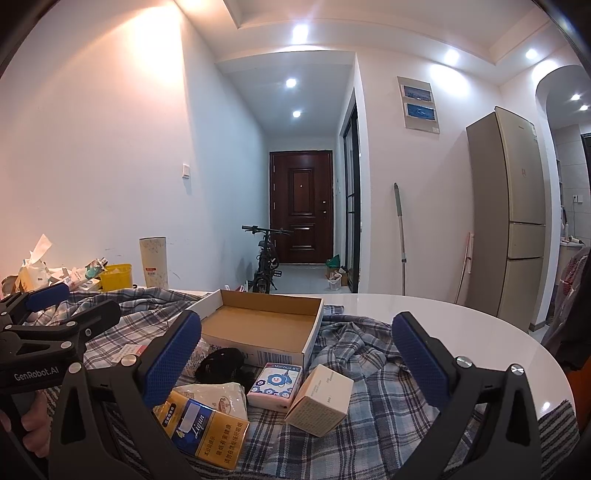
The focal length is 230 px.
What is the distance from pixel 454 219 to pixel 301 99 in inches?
90.61

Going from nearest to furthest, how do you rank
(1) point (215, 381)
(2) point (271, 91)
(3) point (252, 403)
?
(3) point (252, 403) < (1) point (215, 381) < (2) point (271, 91)

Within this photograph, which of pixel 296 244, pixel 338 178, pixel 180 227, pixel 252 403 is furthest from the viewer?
pixel 296 244

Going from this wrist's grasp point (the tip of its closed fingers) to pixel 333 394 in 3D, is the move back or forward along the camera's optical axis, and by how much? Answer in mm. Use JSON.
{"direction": "forward", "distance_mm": 43}

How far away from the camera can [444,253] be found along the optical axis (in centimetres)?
151.5

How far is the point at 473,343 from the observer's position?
29.1 cm

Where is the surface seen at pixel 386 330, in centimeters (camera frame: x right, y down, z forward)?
(14.8, 13.5, 32.5)

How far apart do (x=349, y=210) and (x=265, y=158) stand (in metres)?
1.859

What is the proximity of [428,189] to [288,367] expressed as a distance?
1695 mm

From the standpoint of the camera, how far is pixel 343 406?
0.161 metres

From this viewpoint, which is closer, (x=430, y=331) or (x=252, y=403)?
(x=252, y=403)

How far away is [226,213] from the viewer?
221.4 centimetres

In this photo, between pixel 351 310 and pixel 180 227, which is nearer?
pixel 351 310

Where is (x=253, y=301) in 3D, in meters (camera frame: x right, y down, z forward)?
(-0.091, 0.122, 0.487)

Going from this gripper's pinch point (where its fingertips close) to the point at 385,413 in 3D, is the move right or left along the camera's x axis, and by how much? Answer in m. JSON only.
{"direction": "right", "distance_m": 0.098}

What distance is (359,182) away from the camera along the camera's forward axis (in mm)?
2521

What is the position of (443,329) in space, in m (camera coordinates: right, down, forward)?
(0.300, 0.168, 0.364)

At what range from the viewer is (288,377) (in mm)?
241

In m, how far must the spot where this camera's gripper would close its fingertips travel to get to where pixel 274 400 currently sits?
0.151

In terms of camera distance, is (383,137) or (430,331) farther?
(383,137)

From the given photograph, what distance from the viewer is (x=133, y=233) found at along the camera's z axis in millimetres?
914

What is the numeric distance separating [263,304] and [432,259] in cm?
154.8

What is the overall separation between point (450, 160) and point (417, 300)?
1532 millimetres

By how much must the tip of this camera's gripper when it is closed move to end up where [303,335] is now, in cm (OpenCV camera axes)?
(1.5, 11.8, 24.5)

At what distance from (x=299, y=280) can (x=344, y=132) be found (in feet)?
7.542

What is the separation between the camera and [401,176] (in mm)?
1488

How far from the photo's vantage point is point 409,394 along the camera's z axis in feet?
0.698
